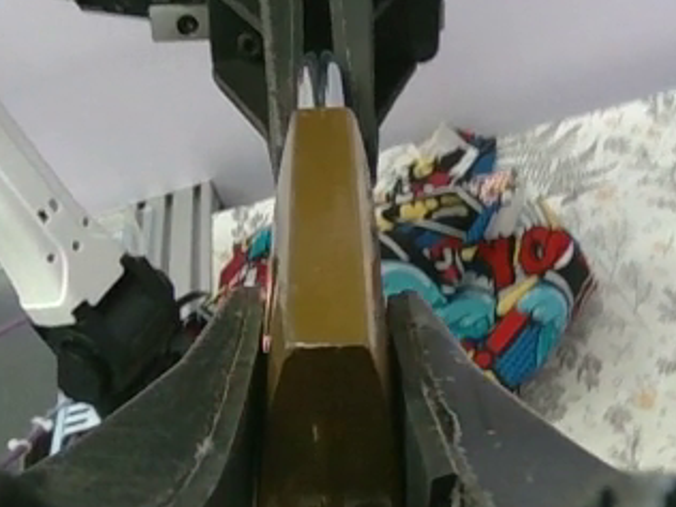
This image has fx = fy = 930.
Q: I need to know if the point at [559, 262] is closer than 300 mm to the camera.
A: Nope.
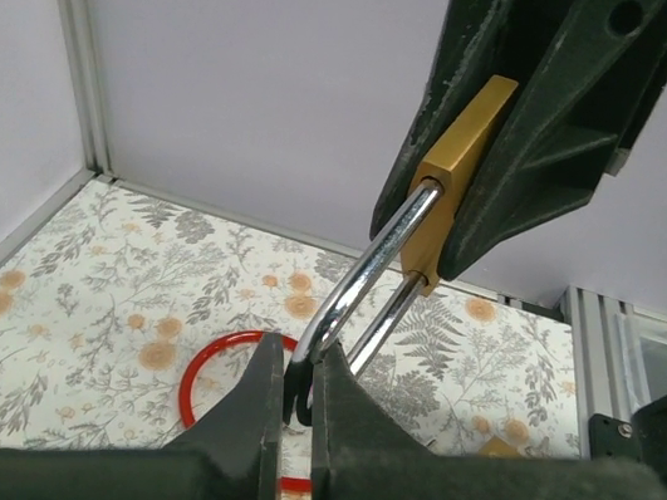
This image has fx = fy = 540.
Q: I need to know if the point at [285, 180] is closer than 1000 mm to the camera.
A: Yep.
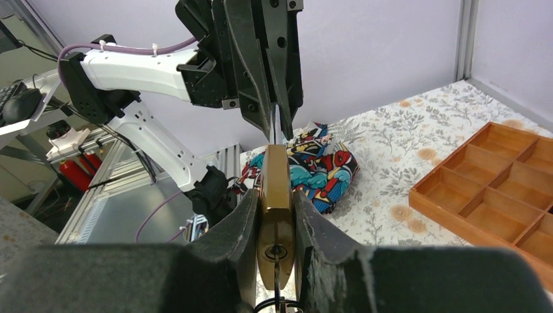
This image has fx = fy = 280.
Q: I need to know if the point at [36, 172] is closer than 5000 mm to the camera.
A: Yep.
